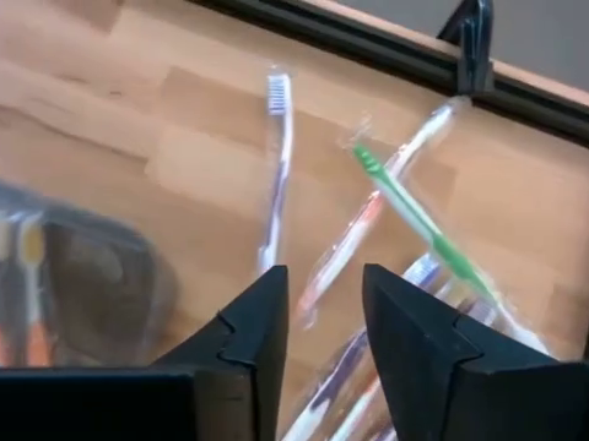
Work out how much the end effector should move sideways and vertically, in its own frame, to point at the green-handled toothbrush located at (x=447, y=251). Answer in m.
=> right by 0.092 m, down by 0.060 m
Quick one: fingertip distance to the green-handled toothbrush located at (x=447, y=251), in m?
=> 0.185 m
